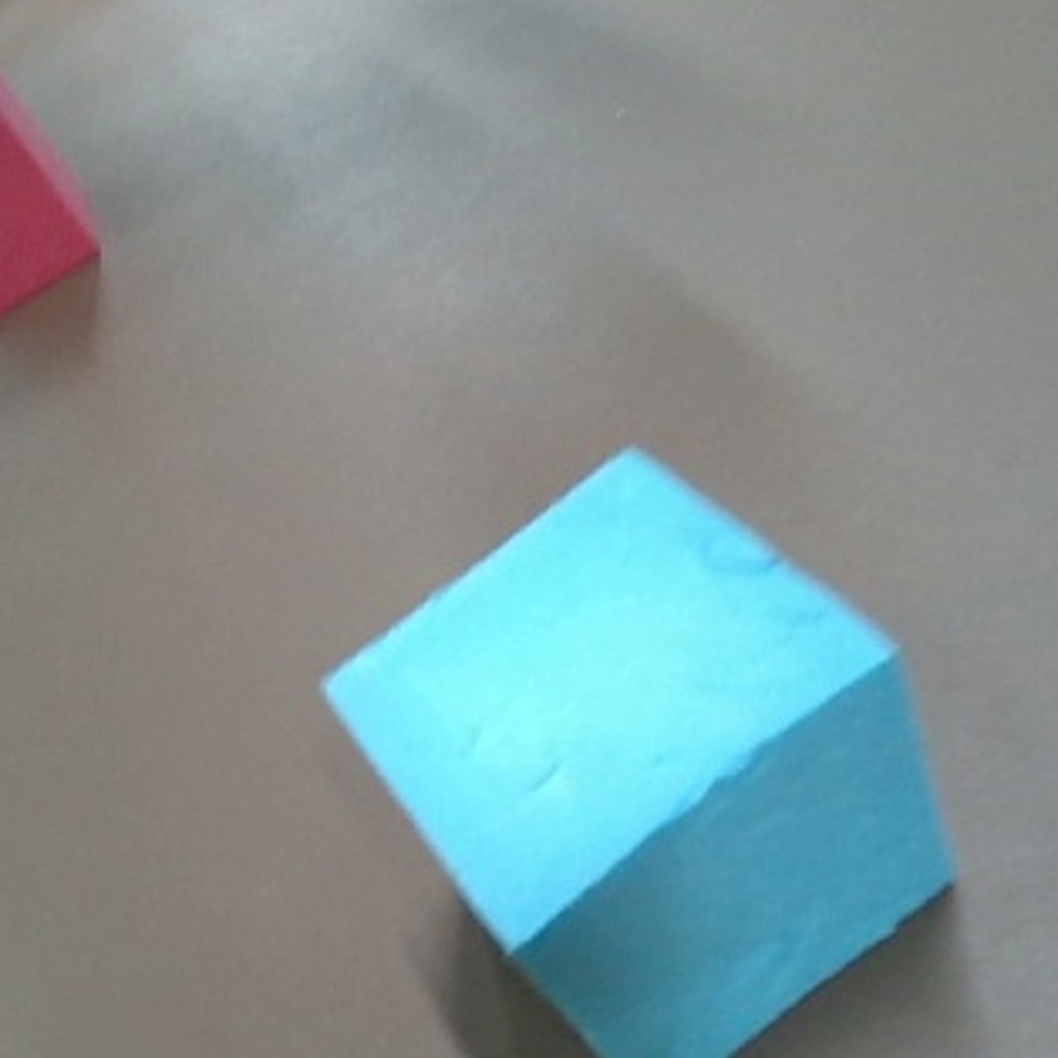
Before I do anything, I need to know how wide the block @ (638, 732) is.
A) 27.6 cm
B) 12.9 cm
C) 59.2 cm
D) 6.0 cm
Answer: D
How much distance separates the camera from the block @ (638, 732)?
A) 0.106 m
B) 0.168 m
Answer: B
